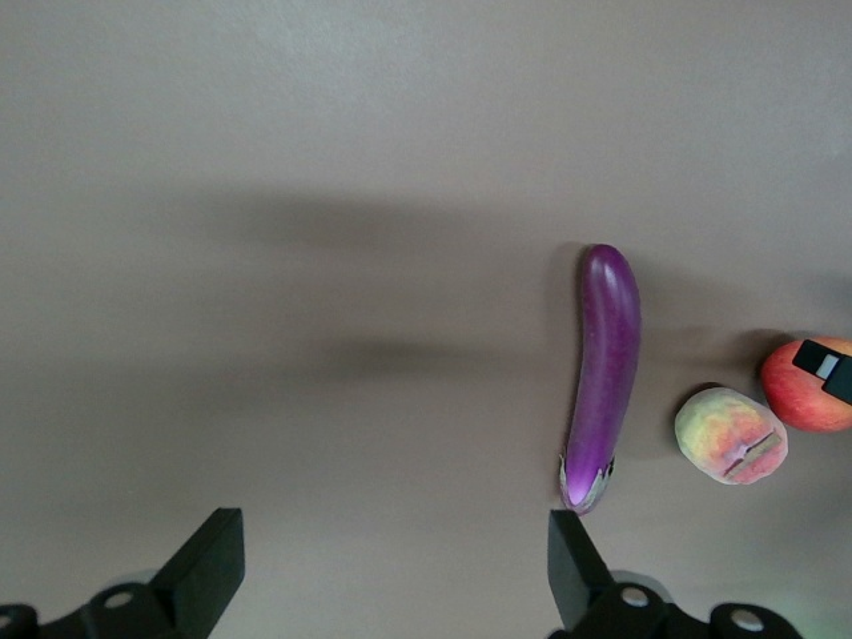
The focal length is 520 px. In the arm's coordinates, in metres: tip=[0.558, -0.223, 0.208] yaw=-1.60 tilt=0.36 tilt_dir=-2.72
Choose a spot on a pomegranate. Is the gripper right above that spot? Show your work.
Pomegranate: at (800, 392)
Going straight down, the gripper lands at: (364, 297)
Offset right in the image ≈ 0.335 m
Offset up in the image ≈ -0.091 m
Image right, in the arm's axes = (cos(yaw), sin(yaw)) = (cos(-1.60), sin(-1.60)) = (-0.029, -1.000)
Image up, in the arm's axes = (-sin(yaw), cos(yaw)) = (1.000, -0.029)
Move = offset right × image right + offset up × image up = 0.335 × (-0.029, -1.000) + (-0.091) × (1.000, -0.029) = (-0.101, -0.332) m
New position = tip + move = (0.558, -0.223) + (-0.101, -0.332) = (0.457, -0.555) m
Distance to move = √((-0.101)² + (-0.332)²) = 0.347 m
Lined up (within 0.02 m)? 0.347 ≥ 0.02, so no
